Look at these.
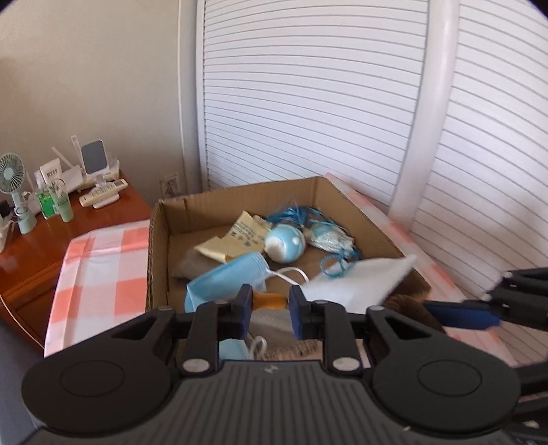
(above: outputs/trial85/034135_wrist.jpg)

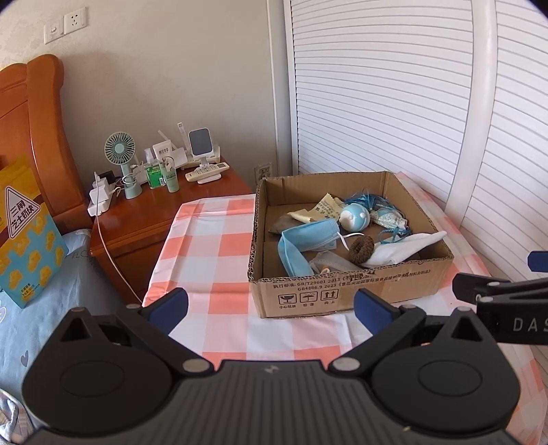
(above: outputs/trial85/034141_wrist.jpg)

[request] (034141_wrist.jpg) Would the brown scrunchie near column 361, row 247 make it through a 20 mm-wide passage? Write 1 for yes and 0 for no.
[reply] 0
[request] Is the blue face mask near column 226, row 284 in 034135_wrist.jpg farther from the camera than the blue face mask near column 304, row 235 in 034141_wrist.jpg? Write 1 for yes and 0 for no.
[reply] 0
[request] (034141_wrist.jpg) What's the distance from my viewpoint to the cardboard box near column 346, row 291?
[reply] about 278 mm
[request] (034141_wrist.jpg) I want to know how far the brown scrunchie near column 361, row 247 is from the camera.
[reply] about 340 mm
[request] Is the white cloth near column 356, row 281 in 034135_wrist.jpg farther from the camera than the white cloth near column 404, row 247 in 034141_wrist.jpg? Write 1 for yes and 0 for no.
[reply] 0
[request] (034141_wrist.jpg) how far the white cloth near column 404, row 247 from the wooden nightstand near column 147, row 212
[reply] about 621 mm
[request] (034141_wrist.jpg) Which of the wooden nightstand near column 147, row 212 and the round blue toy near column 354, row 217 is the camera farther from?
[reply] the wooden nightstand
